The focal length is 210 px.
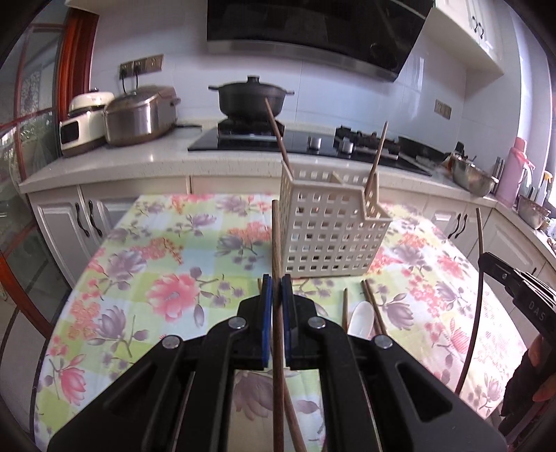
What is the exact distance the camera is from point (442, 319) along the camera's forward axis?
0.242 m

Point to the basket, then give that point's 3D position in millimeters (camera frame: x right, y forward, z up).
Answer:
[330, 233], at (66, 260, -5)

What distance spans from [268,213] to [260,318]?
0.380 metres

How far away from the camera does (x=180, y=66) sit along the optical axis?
0.721 m

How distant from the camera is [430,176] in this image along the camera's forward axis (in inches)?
23.81

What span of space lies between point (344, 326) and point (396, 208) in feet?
1.503

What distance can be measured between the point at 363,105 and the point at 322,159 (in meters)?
0.709

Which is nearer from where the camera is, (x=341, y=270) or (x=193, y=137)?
(x=341, y=270)

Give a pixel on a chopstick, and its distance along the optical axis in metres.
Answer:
(278, 264), 0.143 metres

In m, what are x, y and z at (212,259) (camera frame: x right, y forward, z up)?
(-0.100, 0.323, -0.048)

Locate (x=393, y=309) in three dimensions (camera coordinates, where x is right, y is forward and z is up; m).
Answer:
(0.169, 0.263, -0.118)

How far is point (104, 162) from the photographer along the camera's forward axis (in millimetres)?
440

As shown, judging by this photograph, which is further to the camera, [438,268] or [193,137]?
[193,137]

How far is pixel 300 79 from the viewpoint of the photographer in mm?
838

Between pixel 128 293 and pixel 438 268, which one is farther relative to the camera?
pixel 438 268

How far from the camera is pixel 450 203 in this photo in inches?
24.56

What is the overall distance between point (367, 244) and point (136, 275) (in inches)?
13.40

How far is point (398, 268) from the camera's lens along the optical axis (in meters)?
0.339

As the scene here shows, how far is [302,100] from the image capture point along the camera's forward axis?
2.961 ft
